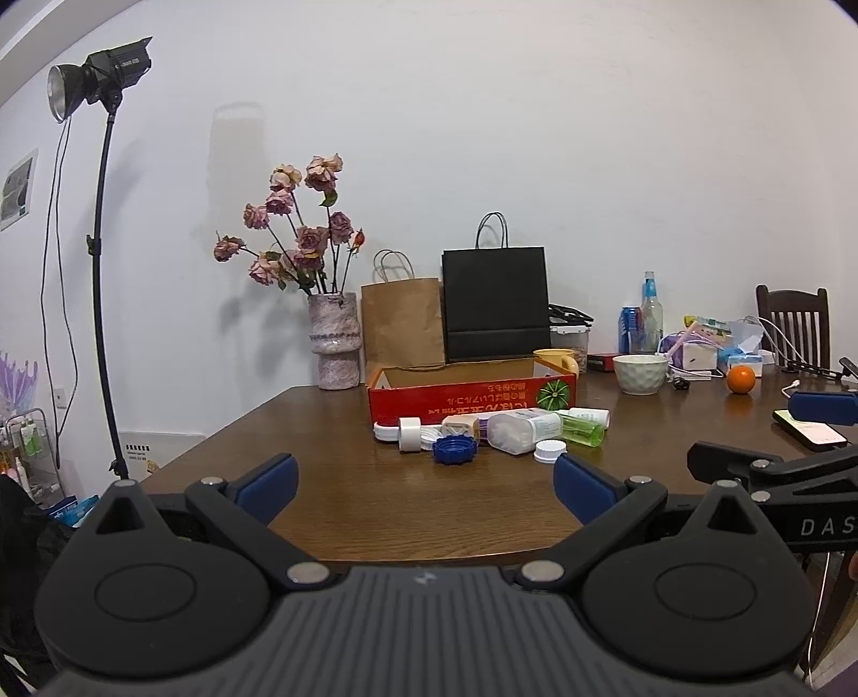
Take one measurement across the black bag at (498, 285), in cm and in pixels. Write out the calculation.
Physical span ≈ 25.6 cm
Edge pixels: (442, 289), (546, 282)
Span in pixels = √((546 − 442)² + (289 − 282)²) = 104 px
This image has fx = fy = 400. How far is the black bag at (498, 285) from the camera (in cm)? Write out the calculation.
Depth = focal length × physical span ÷ span in pixels = 400 × 25.6 ÷ 104 = 98.5 cm
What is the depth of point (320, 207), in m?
1.038
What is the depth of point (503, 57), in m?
0.962
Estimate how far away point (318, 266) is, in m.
0.898
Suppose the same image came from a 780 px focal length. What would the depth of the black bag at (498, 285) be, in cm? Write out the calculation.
Depth = focal length × physical span ÷ span in pixels = 780 × 25.6 ÷ 104 = 192.0 cm
